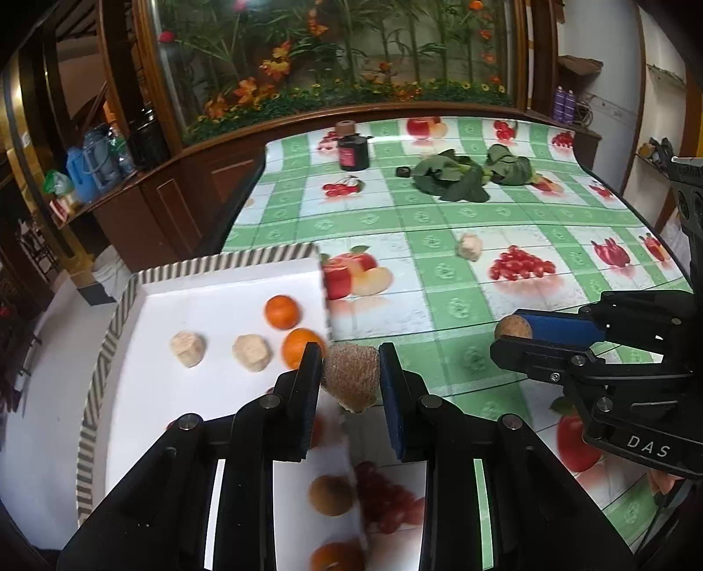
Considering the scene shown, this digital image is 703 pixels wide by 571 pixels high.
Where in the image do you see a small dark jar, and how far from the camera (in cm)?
(352, 151), 43.4 cm

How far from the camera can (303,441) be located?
0.230 feet

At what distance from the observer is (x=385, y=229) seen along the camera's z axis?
0.33 m

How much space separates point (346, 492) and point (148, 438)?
171mm

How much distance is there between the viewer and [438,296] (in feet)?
0.81

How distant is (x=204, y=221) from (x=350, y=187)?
4.030 ft

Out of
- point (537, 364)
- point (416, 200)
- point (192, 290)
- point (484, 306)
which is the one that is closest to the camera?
point (537, 364)

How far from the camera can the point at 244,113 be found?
0.99 metres

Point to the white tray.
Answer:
(211, 286)

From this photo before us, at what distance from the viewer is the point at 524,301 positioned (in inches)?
8.96

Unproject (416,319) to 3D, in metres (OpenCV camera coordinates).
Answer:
(0.060, 0.029, 0.233)

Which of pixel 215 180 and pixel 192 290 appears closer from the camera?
pixel 192 290

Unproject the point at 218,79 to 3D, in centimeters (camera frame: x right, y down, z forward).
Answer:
(-60.8, -97.1, 87.5)

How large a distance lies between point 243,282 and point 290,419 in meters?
0.23

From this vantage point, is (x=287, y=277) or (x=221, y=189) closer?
(x=287, y=277)

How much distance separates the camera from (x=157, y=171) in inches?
38.31

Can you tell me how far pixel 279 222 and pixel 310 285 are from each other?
14.8 centimetres

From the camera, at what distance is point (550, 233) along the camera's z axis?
0.29 meters

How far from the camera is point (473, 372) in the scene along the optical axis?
19.1 cm
